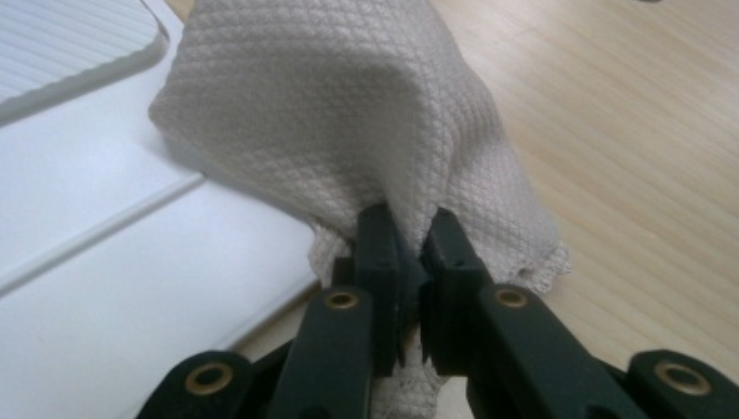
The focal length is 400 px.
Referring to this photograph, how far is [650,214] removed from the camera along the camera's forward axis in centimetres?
15.2

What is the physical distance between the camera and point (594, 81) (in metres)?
0.180

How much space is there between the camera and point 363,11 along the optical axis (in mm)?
81

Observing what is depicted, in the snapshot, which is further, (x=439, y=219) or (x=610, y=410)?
(x=439, y=219)

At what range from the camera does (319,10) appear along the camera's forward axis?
7.9 cm

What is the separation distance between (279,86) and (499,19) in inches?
5.62

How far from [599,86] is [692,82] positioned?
0.059m

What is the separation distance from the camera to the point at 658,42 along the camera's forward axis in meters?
0.206

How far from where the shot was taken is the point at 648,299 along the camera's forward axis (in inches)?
5.31

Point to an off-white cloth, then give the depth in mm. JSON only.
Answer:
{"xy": [364, 108], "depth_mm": 87}

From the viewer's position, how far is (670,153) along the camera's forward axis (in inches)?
6.69

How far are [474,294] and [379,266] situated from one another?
18mm

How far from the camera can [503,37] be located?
18.0cm

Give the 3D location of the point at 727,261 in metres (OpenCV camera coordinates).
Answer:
(0.136, 0.020, 0.150)

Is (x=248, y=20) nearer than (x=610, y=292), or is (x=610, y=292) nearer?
(x=248, y=20)

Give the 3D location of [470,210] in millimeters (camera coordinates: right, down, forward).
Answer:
(25, 0, 100)

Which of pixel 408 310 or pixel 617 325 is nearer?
pixel 408 310

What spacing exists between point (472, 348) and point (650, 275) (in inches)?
4.06
